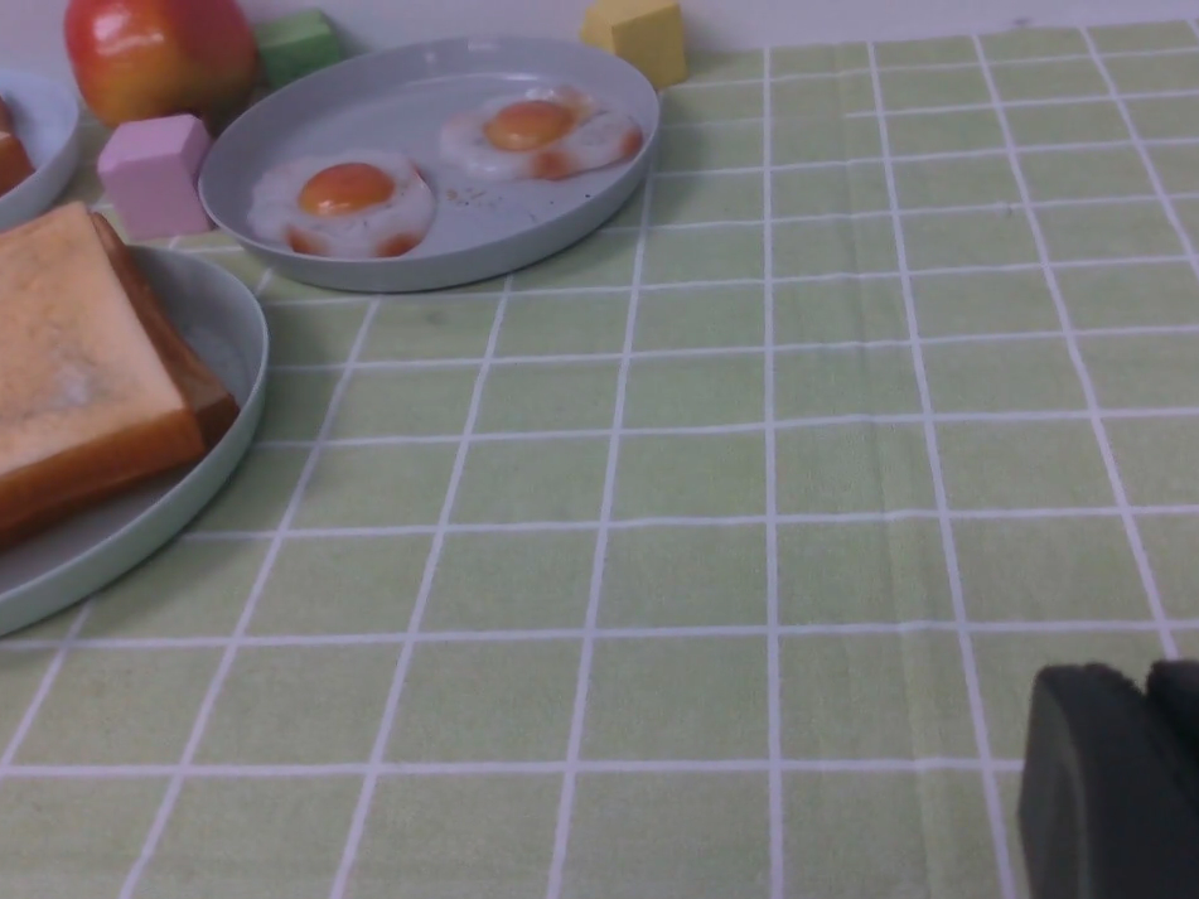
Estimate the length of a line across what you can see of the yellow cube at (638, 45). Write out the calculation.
True size ≈ 4.2 cm
Edges: (593, 45), (683, 45)
Apparent size = 683 − 593 = 90 px
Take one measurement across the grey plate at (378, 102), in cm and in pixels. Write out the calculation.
True size ≈ 18.8 cm
Edges: (203, 202), (656, 129)
Apparent size = √((656 − 203)² + (202 − 129)²) = 459 px
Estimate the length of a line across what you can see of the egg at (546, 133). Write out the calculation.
True size ≈ 8.0 cm
Edges: (445, 160), (624, 114)
Apparent size = √((624 − 445)² + (160 − 114)²) = 185 px
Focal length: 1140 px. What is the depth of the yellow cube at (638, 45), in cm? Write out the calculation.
Distance = focal length × true size / apparent size = 1140 × 4.2 / 90 = 53.2 cm
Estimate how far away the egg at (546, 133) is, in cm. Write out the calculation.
Distance = focal length × true size / apparent size = 1140 × 8.0 / 185 = 49.3 cm
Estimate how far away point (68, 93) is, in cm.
54.2
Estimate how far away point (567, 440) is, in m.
0.363
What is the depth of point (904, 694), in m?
0.281
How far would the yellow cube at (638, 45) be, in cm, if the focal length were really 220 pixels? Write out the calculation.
Distance = focal length × true size / apparent size = 220 × 4.2 / 90 = 10.3 cm
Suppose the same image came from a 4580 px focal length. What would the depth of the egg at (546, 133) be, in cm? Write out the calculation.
Distance = focal length × true size / apparent size = 4580 × 8.0 / 185 = 198.1 cm
